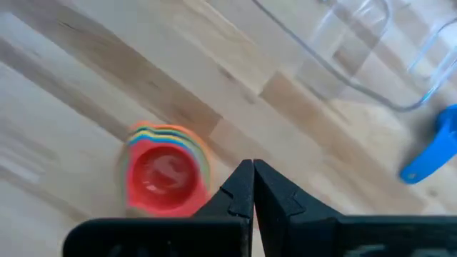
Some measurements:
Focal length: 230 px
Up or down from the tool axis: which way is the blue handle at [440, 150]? down
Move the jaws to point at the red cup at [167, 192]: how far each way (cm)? left by 7 cm, down by 7 cm
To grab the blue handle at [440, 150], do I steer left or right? right
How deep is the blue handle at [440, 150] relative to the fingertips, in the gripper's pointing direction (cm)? 17 cm
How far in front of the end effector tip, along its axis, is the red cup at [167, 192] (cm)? 8 cm
